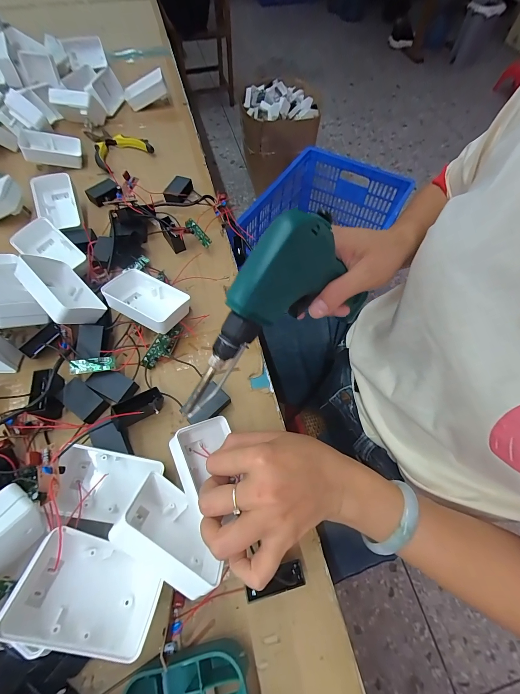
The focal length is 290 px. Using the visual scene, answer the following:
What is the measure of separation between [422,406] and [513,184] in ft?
0.562

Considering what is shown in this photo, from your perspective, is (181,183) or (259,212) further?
(259,212)

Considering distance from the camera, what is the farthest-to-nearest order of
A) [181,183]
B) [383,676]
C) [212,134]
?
[212,134], [383,676], [181,183]

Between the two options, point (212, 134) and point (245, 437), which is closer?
point (245, 437)

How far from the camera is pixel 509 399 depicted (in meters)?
0.176

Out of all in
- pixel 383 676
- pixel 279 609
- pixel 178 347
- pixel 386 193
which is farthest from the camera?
pixel 386 193

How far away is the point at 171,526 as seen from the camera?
0.249 m

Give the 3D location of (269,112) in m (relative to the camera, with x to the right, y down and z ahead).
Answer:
(0.043, -1.092, 1.355)

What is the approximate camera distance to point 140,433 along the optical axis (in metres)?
0.306

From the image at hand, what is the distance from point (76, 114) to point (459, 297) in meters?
0.755

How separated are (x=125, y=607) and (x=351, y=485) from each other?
0.193 meters

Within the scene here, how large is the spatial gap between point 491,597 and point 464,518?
0.052 meters

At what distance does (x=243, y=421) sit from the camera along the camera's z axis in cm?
31.4

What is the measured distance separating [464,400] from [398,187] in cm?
122.2

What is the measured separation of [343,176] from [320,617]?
1.351 meters

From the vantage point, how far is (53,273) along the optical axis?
1.135 ft

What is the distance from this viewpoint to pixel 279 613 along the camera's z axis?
0.239 metres

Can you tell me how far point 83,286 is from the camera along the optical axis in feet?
1.148

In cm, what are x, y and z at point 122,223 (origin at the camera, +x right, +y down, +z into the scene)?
(-21.0, -18.7, 43.9)

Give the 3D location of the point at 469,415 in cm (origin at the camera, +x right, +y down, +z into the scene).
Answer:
(14.5, 4.8, 19.8)

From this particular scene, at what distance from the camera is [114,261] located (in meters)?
0.405

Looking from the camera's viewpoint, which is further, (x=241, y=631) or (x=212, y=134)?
(x=212, y=134)

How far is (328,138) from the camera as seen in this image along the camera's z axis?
1.947 metres
